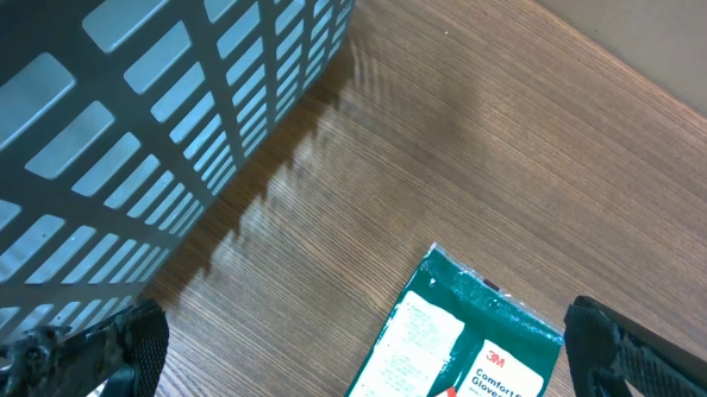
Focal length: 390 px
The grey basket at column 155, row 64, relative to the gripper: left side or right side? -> left
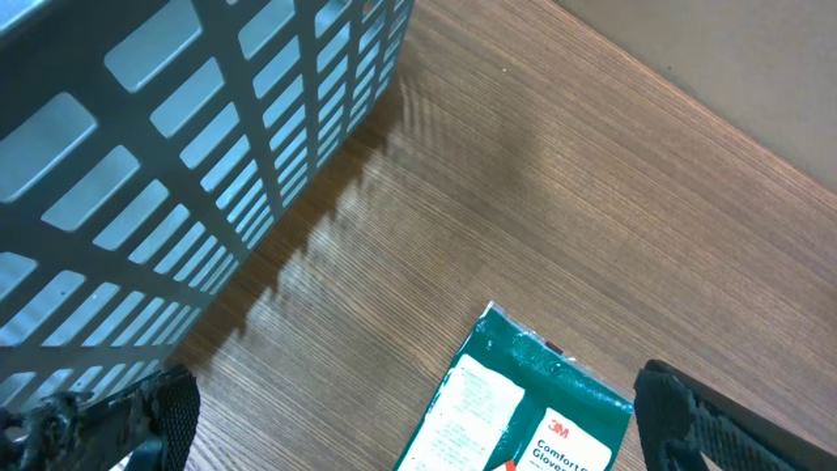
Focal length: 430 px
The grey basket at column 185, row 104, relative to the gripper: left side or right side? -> left
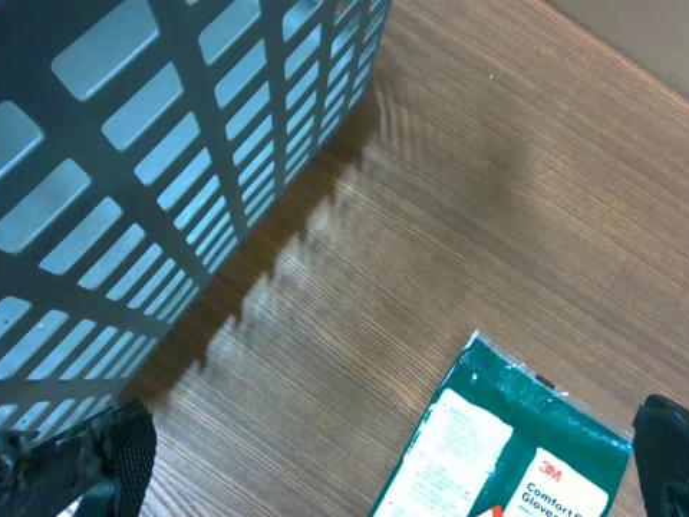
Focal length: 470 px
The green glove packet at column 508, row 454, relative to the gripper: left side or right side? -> right
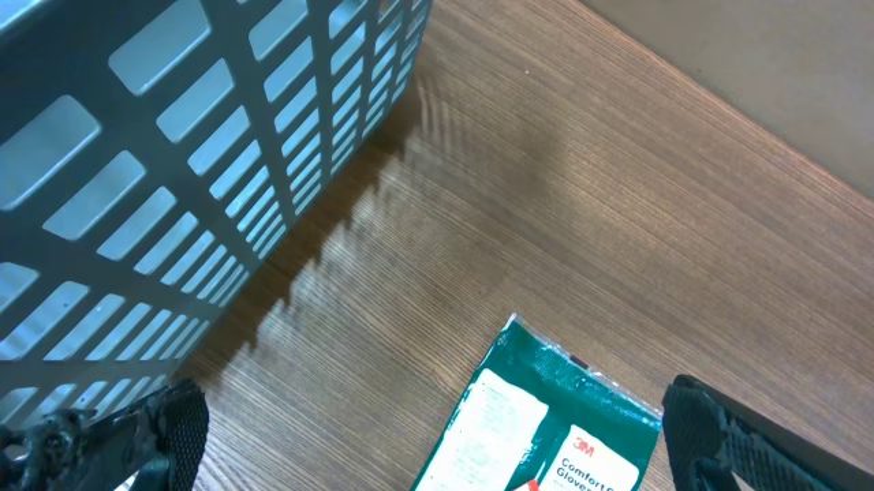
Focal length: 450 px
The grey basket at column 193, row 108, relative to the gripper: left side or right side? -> left
